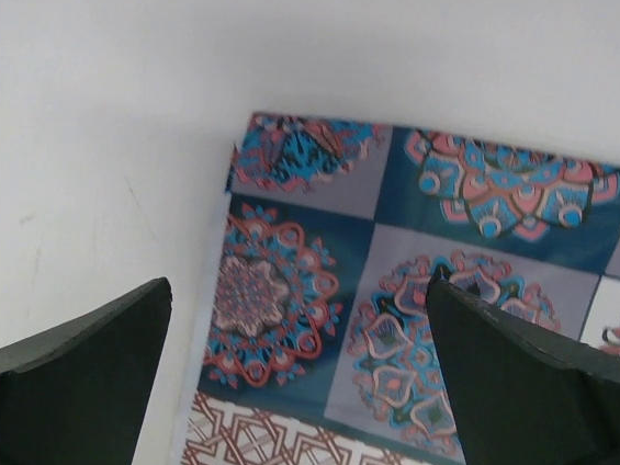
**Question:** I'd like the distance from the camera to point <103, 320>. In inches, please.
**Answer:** 4.0 inches

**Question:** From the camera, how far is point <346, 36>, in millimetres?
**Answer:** 230 millimetres

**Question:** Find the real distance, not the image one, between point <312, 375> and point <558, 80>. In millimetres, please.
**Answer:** 197 millimetres

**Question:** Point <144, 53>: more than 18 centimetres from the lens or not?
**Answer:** yes

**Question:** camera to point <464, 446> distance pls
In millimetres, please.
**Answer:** 116 millimetres

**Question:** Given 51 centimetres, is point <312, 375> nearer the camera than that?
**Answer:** yes

